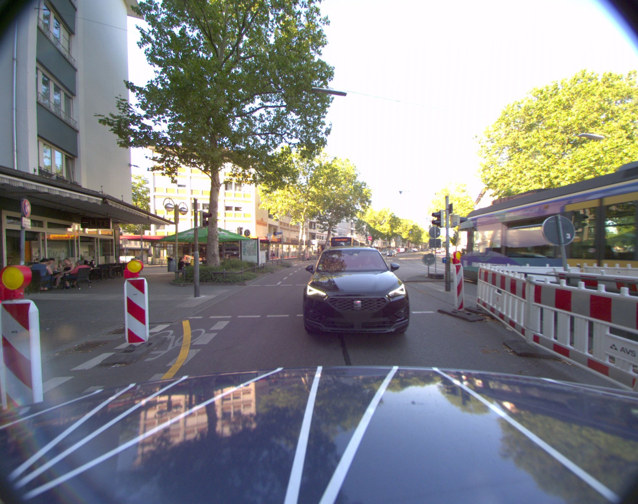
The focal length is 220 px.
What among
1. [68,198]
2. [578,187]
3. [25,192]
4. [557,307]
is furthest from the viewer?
[68,198]

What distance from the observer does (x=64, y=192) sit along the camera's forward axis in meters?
7.25

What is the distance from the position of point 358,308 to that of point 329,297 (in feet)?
1.99

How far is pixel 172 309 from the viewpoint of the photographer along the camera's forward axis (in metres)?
6.61

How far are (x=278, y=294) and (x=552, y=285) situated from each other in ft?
24.5

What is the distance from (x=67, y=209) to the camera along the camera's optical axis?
9866mm

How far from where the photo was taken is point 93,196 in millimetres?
8113

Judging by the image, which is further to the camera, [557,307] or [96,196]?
[96,196]

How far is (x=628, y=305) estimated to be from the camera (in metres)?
3.01

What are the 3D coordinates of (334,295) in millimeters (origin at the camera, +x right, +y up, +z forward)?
(243, -683, 3704)

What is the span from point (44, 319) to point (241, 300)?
15.4ft

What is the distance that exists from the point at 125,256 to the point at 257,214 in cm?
1582

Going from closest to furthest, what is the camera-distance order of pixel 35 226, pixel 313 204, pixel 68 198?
pixel 68 198, pixel 35 226, pixel 313 204

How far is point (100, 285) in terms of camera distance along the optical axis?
36.2ft

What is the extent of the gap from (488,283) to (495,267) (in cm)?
475

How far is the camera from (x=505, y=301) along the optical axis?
393 cm

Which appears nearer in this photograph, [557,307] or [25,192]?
[557,307]

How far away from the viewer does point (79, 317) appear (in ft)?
19.1

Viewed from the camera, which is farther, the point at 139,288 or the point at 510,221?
the point at 139,288

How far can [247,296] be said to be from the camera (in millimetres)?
8400

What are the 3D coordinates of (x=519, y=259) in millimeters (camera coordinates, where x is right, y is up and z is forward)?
(6555, -159, 7366)

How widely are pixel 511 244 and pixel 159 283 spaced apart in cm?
1564

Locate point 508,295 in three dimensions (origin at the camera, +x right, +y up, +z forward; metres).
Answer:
(3.23, -0.70, 3.84)
